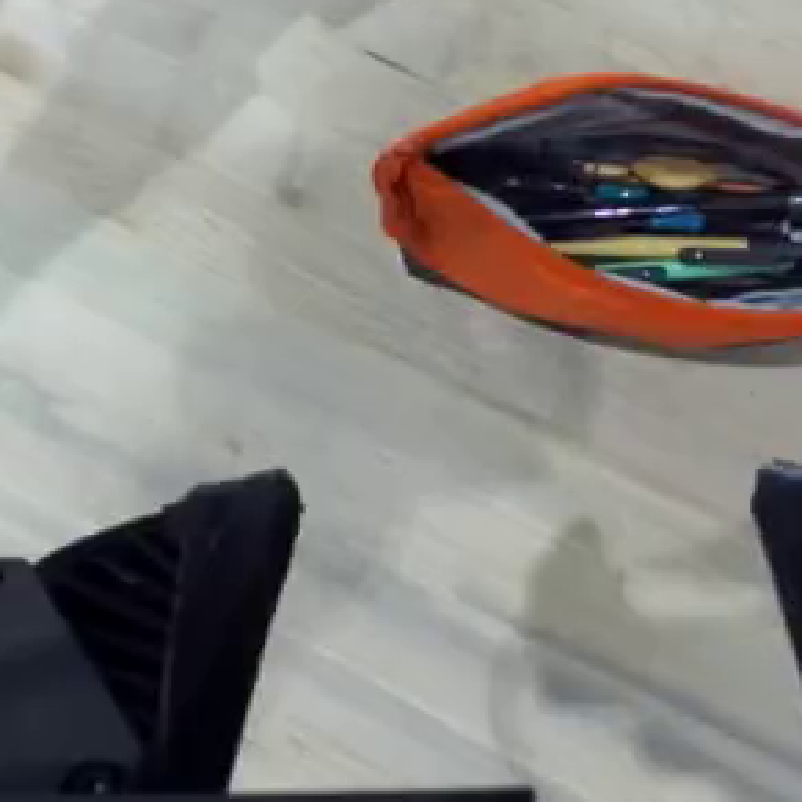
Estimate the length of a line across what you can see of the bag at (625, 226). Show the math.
Physical size ≈ 11.5 cm
Endpoints: (603, 340), (656, 77)
Apparent size = √((656 - 603)² + (340 - 77)²) = 268 px
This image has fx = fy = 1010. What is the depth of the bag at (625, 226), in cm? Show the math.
Distance from the camera = focal length × physical size / apparent size = 1010 × 11.5 / 268 = 43.3 cm
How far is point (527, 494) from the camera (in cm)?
49.0
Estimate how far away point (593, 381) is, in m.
0.491
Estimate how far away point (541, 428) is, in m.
0.492
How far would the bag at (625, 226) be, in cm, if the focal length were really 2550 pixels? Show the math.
Distance from the camera = focal length × physical size / apparent size = 2550 × 11.5 / 268 = 109.4 cm
